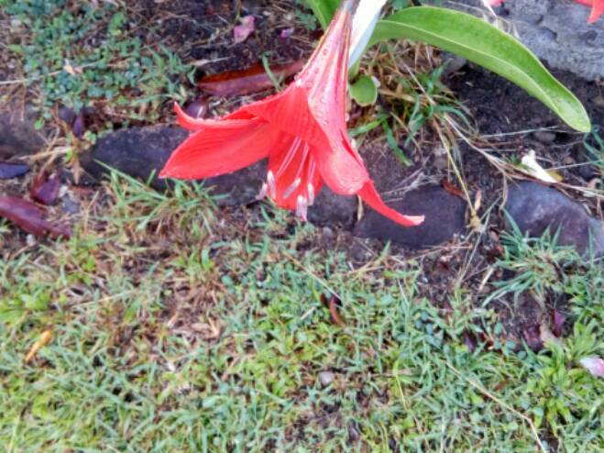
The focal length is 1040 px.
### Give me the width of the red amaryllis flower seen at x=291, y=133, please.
From the image, the width of the red amaryllis flower seen at x=291, y=133 is estimated at 0.117 metres.

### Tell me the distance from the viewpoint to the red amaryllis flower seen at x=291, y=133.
From where the picture was taken, the red amaryllis flower seen at x=291, y=133 is about 0.611 metres away.

